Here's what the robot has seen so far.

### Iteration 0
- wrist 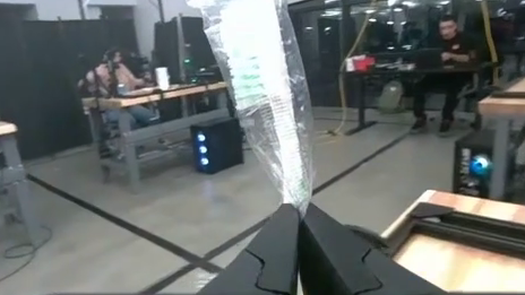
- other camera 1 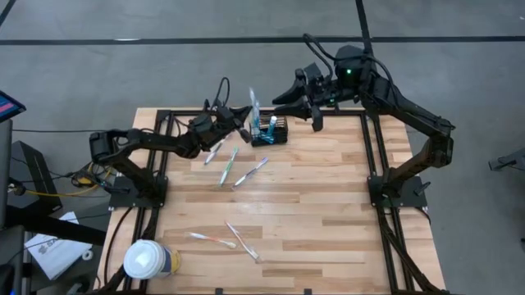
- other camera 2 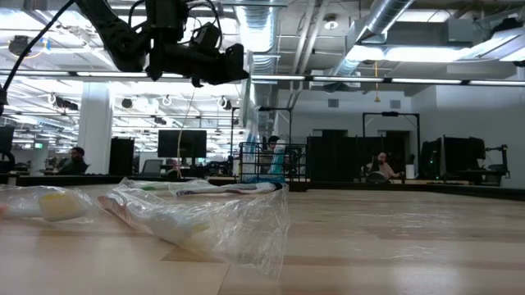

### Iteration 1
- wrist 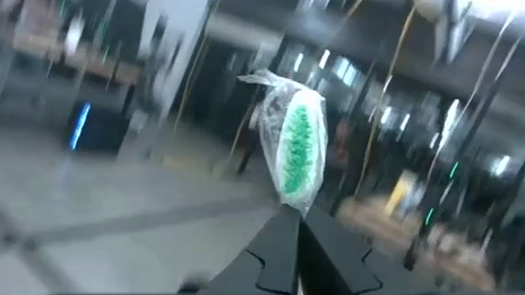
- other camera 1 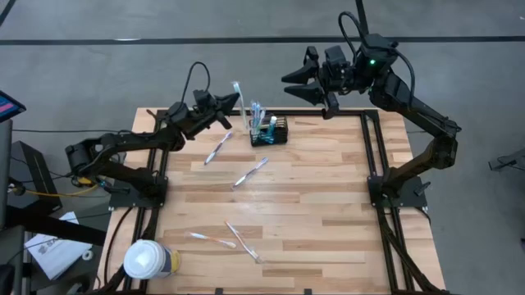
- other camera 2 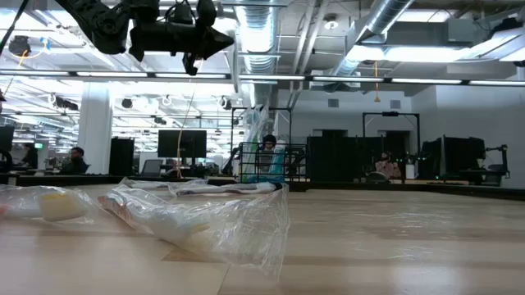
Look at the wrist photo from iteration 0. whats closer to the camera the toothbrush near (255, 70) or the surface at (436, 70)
The toothbrush near (255, 70)

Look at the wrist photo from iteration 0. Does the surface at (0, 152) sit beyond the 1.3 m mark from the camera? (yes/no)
Yes

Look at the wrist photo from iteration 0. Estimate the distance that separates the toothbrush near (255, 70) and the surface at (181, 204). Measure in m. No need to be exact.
3.0 m

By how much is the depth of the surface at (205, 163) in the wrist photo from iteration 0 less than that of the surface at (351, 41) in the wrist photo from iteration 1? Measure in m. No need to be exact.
0.7 m

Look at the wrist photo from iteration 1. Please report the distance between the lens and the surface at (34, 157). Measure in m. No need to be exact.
2.9 m

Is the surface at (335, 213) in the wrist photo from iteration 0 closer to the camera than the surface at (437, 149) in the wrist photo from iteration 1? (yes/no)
Yes

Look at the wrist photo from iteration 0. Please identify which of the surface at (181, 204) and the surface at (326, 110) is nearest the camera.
The surface at (181, 204)

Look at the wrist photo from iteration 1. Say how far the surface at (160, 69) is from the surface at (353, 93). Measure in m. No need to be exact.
2.4 m

